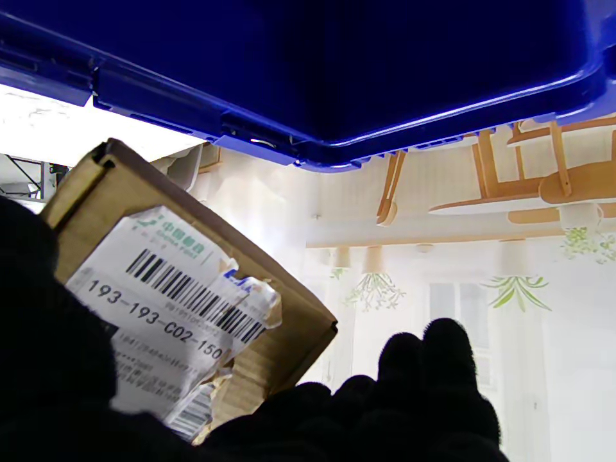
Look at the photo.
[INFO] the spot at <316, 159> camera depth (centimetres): 27
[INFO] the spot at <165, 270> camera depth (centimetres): 10
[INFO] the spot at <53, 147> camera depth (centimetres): 66
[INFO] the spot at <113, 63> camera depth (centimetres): 16
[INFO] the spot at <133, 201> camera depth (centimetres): 9
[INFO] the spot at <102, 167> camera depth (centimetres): 9
